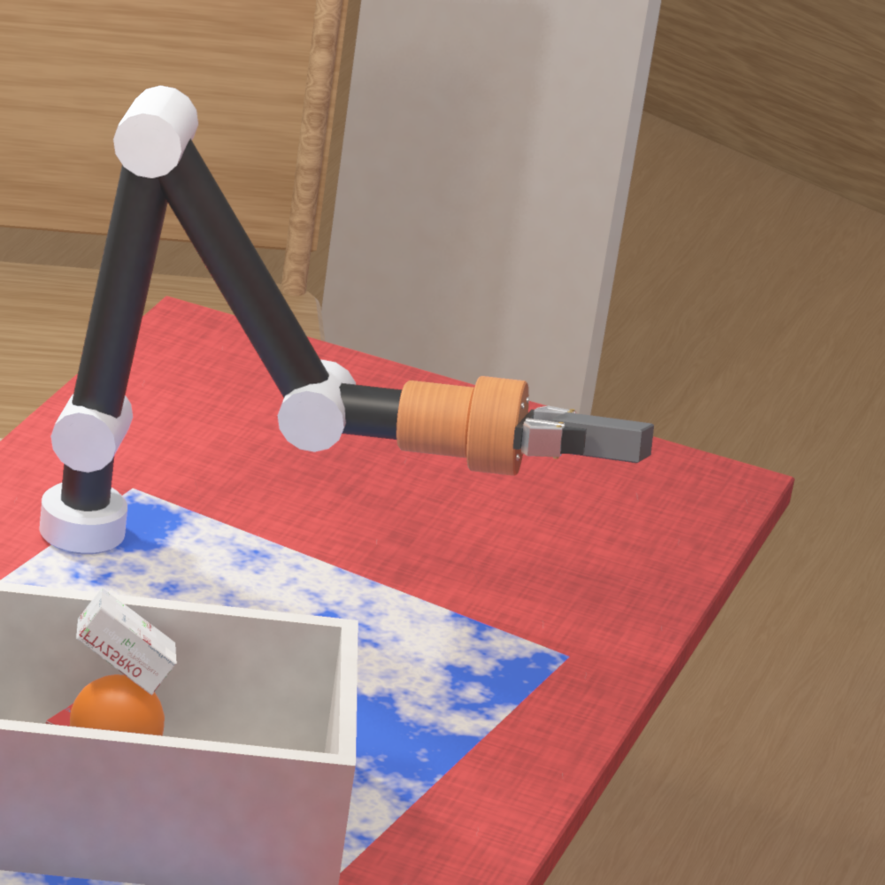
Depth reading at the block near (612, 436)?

~2.85 m

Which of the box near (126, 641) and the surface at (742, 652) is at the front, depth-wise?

the box near (126, 641)

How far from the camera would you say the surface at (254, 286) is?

~2.84 m

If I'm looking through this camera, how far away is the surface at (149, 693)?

~2.60 m

